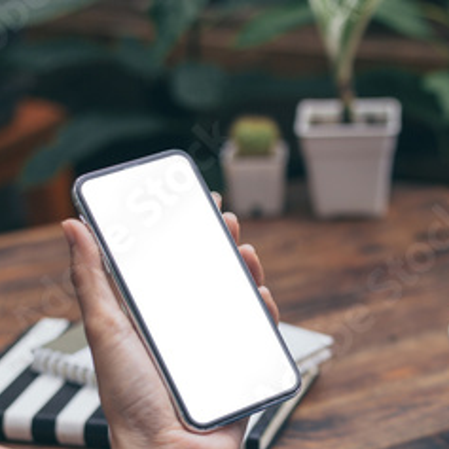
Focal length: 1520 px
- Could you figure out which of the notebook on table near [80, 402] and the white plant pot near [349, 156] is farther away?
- I think the white plant pot.
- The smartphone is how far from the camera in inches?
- It's 31 in away.
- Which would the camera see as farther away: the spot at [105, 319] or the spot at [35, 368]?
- Farther: the spot at [35, 368]
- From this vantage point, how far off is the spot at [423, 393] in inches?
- Estimated at 36 in.
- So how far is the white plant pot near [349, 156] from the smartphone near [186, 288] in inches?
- Just about 18 in.
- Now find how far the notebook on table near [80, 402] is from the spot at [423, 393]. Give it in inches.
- approx 8 in
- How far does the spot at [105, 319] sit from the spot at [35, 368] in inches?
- That's roughly 7 in.
